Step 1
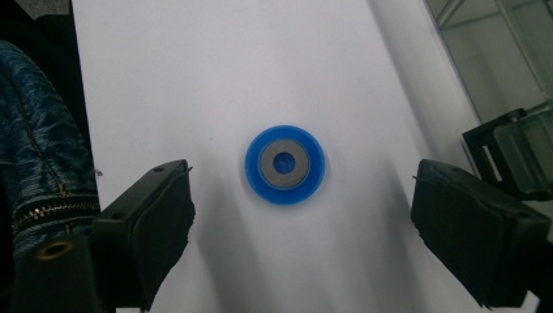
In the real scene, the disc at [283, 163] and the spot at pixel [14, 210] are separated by 5.6 in, point to point.
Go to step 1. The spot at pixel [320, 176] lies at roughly 4.0 in from the camera.
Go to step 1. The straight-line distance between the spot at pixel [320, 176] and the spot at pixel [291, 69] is 1.8 in.
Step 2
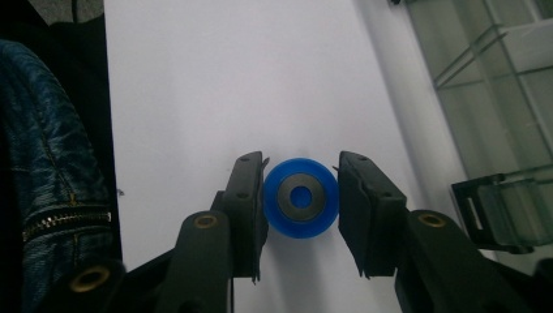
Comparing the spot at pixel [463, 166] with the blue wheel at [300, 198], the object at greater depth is the spot at pixel [463, 166].
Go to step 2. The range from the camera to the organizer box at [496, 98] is 3.7 in.
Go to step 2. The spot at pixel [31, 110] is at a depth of 7.1 in.
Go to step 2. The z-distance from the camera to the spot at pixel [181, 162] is 4.9 in.
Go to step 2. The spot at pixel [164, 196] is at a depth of 4.7 in.
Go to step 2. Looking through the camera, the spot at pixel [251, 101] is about 5.1 in away.
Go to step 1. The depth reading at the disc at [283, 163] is 4.1 in.
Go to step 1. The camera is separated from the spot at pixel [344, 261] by 3.9 in.
